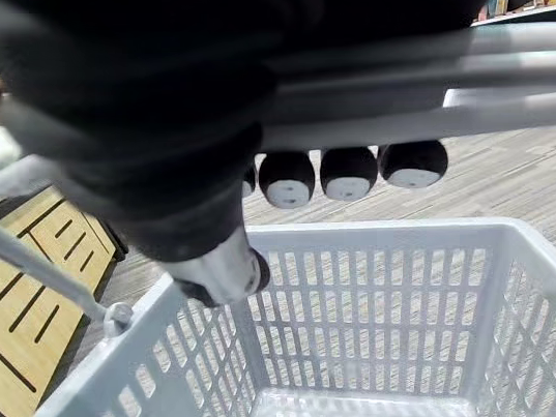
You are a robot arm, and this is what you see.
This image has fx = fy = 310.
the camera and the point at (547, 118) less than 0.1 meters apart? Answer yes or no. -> yes
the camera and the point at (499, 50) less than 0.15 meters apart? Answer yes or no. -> yes
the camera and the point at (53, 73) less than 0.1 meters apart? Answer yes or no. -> yes
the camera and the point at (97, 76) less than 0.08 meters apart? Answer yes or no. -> yes
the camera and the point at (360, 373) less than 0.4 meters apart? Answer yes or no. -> yes
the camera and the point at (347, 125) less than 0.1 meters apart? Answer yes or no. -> yes
